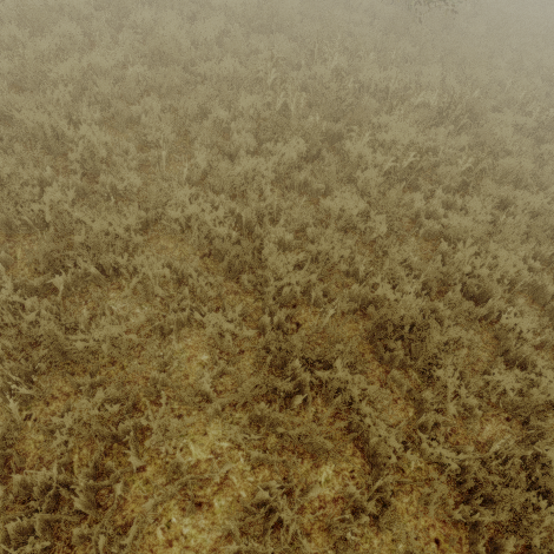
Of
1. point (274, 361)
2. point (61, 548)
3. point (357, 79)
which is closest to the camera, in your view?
point (61, 548)

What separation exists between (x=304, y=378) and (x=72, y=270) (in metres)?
2.66

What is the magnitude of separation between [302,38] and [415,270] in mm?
6945

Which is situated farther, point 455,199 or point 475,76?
point 475,76

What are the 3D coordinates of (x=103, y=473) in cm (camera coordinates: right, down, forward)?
(-146, 166, 327)

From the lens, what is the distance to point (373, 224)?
5.19 metres

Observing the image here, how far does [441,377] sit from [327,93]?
18.1 ft

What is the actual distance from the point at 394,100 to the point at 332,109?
1.23 metres

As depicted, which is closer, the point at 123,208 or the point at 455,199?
the point at 123,208

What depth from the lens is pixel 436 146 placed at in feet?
23.3

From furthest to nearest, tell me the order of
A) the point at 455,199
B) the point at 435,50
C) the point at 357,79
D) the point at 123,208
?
the point at 435,50 > the point at 357,79 > the point at 455,199 > the point at 123,208

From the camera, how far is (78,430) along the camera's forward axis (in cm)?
319

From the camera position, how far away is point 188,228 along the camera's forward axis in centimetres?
513

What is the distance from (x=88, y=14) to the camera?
7821mm

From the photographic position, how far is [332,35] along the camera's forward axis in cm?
905

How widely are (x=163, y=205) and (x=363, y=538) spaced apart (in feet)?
14.5

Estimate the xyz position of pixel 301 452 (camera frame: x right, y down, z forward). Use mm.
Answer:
(243, 1688, 3590)

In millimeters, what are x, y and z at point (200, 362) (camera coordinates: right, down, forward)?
(-782, 899, 4002)

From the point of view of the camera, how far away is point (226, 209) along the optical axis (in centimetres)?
511

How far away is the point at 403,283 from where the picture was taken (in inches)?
185

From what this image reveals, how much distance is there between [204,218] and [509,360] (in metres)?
4.15

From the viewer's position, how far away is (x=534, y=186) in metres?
6.97
